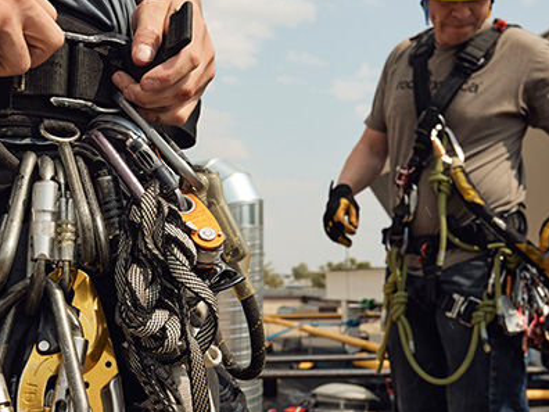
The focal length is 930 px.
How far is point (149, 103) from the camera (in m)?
0.821
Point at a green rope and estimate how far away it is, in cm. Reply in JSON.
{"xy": [401, 293], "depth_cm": 171.7}
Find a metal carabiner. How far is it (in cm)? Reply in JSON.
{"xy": [0, 390], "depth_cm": 66.9}
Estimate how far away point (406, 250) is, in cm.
170.8
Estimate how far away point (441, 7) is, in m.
1.722
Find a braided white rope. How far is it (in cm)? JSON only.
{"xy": [165, 312], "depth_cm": 71.1}
